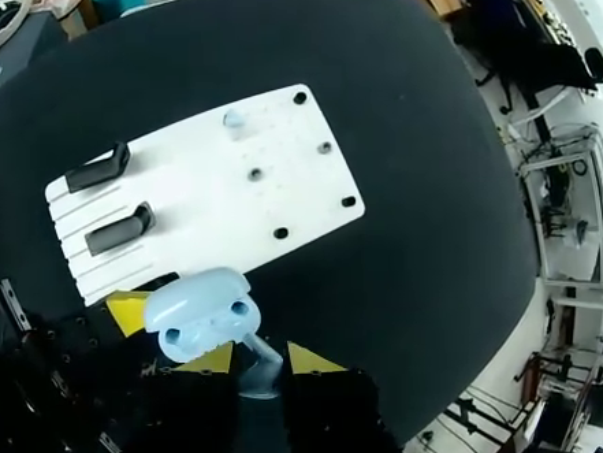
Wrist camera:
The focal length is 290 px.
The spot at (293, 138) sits 11 inches from the camera.
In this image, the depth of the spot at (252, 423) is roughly 10 inches.
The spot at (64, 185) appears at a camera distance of 8 inches.
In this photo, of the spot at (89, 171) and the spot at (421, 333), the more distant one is the spot at (421, 333).
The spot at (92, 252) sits 8 inches from the camera.
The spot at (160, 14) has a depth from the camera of 10 inches.
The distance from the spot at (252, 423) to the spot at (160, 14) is 19 inches.
